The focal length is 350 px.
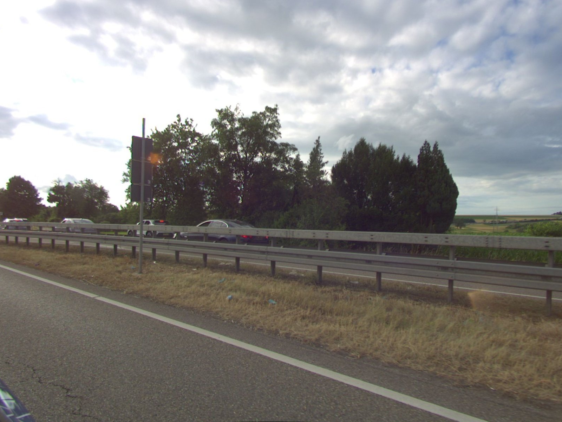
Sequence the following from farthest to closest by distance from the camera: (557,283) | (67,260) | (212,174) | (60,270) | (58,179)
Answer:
(58,179) > (212,174) > (67,260) > (60,270) > (557,283)

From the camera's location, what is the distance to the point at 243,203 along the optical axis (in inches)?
1059

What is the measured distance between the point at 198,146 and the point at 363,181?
1630 cm

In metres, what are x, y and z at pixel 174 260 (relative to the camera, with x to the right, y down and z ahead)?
(-3.38, 1.51, 11.02)

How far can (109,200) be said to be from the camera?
45.6m

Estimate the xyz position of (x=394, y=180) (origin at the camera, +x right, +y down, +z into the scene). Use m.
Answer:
(8.25, -2.14, 25.55)

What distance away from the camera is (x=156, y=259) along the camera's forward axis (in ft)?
39.2

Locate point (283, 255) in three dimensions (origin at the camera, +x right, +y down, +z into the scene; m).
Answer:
(0.06, 0.97, 7.86)

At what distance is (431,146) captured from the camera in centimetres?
2575

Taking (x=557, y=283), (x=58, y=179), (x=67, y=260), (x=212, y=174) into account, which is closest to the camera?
(x=557, y=283)

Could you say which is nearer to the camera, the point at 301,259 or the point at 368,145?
the point at 301,259

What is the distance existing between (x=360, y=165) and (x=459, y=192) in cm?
696

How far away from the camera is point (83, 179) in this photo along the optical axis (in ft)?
149

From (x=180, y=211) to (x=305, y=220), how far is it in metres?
14.5

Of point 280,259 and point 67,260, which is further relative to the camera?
point 67,260

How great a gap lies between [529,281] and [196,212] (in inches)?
1142

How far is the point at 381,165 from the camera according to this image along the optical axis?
25.8 metres

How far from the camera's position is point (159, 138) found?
30720 millimetres

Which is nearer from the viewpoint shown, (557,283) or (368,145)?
(557,283)

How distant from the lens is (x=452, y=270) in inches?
223

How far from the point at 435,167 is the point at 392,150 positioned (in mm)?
3751

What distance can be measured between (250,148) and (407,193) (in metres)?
11.7

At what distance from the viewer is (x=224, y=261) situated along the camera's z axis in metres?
11.1
